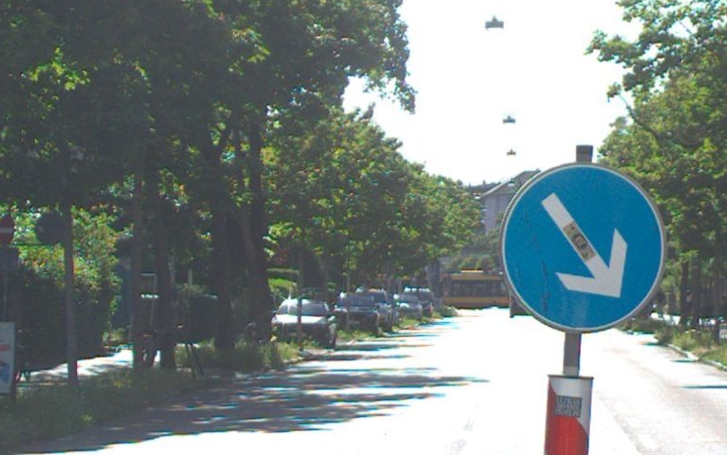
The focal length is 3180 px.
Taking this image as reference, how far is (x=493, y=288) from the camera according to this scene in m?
11.3

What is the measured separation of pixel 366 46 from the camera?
5764 cm

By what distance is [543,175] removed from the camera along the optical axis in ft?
38.3

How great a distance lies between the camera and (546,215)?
1128 centimetres

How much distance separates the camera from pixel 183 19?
3245 cm

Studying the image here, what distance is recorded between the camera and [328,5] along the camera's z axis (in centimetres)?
5189
